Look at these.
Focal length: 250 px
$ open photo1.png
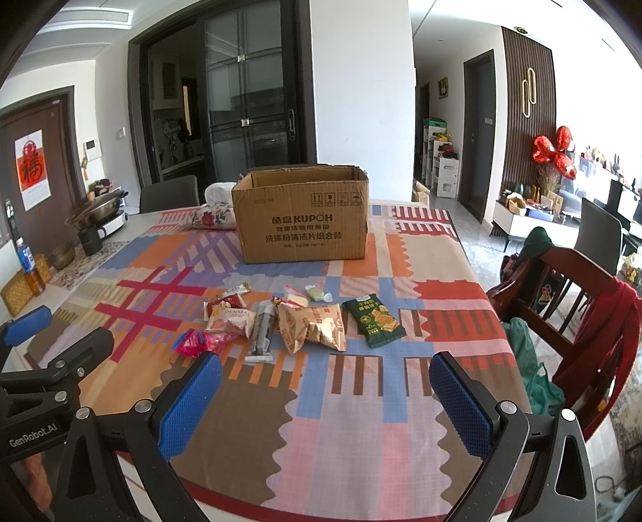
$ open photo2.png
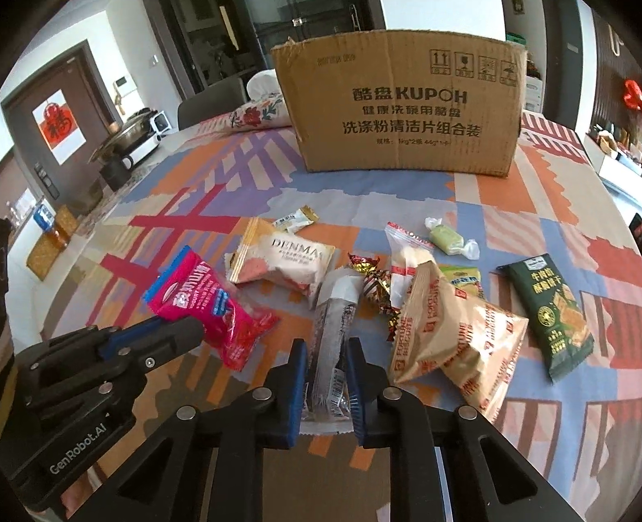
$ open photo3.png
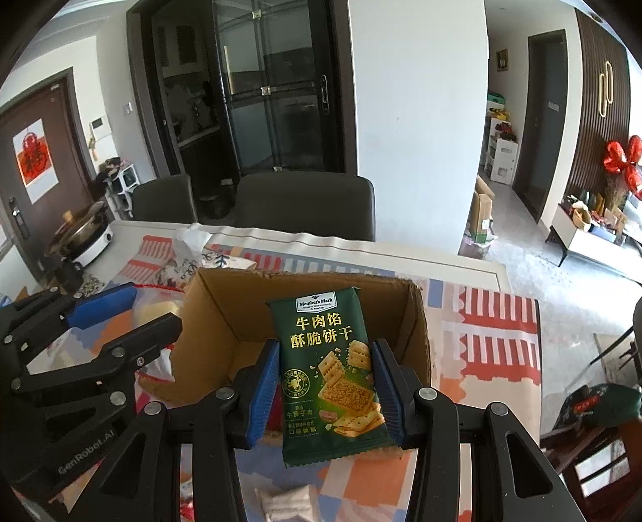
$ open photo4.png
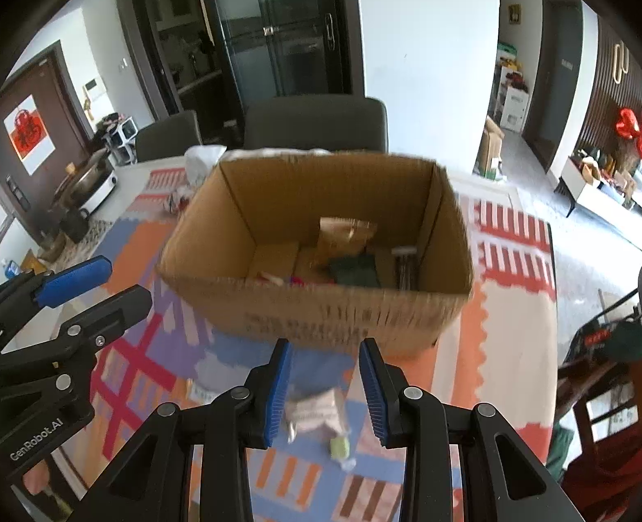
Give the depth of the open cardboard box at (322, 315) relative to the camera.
0.169 meters.
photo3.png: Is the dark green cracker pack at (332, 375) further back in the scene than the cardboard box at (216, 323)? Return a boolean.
False
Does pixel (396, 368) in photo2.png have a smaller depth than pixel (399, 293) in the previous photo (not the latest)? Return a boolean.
True
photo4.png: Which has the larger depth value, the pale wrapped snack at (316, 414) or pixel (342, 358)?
Pixel (342, 358).
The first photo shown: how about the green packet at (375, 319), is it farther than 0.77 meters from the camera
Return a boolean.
False
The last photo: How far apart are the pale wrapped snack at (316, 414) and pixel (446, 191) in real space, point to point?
0.232 meters.
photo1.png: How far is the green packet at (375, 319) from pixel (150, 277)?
0.465 meters.
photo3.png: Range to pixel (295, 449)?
0.088 meters.
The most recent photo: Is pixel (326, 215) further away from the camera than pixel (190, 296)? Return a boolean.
True
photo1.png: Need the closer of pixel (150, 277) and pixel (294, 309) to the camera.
Pixel (294, 309).
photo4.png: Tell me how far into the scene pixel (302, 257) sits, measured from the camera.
0.335 meters.
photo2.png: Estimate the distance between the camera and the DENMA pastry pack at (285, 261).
0.160 meters.
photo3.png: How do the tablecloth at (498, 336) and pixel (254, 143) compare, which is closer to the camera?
The tablecloth at (498, 336).
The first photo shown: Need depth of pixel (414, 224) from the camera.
0.612 meters.
